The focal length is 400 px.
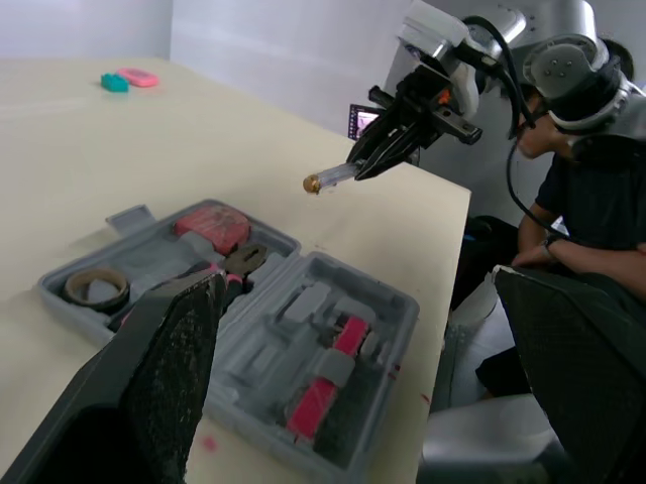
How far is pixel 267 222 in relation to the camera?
0.429 meters

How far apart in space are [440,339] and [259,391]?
179 millimetres

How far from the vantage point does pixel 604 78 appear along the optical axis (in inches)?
12.96

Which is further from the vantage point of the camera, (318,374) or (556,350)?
(318,374)

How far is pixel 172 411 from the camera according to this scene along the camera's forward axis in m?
0.068

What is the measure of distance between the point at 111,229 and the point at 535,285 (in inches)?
13.65

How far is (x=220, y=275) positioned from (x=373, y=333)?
0.761 ft

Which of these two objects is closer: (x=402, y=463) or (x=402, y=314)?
(x=402, y=463)

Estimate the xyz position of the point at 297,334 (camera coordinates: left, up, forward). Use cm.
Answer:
(2.1, -6.6, 28.9)

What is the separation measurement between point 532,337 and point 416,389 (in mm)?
224

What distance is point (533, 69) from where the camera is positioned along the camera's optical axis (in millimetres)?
335

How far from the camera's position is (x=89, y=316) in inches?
9.67

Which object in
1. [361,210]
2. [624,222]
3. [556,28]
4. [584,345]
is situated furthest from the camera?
[624,222]

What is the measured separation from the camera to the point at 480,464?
0.403 meters

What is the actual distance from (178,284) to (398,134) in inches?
11.79

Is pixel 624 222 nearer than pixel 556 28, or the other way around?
pixel 556 28

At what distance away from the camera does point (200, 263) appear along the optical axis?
0.319 metres

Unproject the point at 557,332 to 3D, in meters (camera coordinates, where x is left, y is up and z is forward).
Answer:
(-0.045, -0.017, 0.077)

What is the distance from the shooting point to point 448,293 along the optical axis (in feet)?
1.371

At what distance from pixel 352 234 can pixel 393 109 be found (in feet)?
0.532

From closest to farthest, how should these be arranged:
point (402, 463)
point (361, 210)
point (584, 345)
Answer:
point (584, 345)
point (402, 463)
point (361, 210)

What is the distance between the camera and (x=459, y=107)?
1.089ft

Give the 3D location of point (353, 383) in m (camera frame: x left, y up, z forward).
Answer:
(-0.019, -0.096, 0.273)
